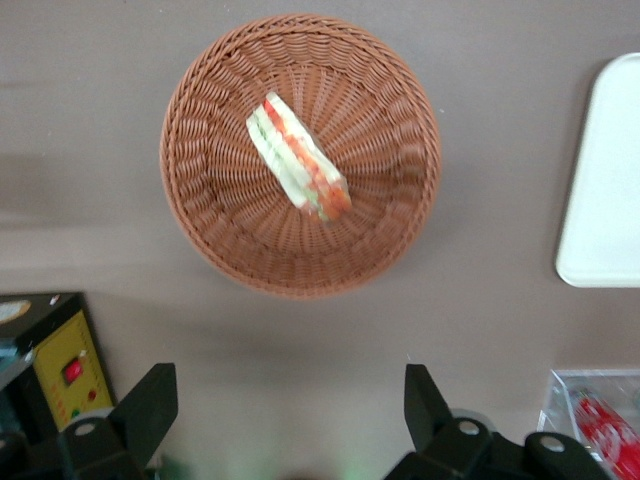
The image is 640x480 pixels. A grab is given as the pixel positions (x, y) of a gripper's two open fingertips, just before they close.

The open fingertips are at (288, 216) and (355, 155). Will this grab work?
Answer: Yes

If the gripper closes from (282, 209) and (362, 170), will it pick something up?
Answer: Yes

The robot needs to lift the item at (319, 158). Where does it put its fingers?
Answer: [[281, 197], [327, 143]]

